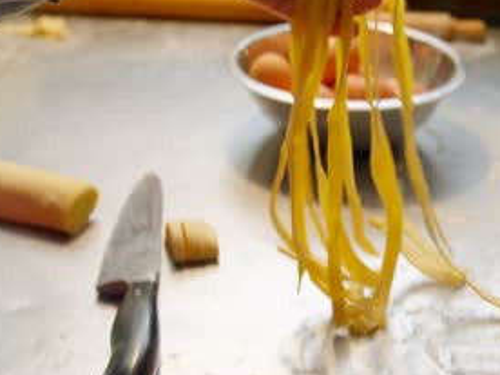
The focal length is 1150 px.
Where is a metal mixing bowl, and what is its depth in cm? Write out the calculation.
Position in the image: (424, 67)
Endpoints: (245, 86), (461, 80)
Apparent span = sqrt((461 - 245)^2 + (86 - 80)^2) = 216 px
Physical span: about 22.7 cm
Distance = focal length * physical span / apparent span = 1150 * 22.7 / 216 = 120.9 cm
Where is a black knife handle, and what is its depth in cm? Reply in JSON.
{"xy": [133, 346], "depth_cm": 83.6}
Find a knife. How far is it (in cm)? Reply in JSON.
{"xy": [133, 296], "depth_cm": 89.5}
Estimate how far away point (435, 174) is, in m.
1.147
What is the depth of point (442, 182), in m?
1.133
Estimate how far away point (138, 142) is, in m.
1.187
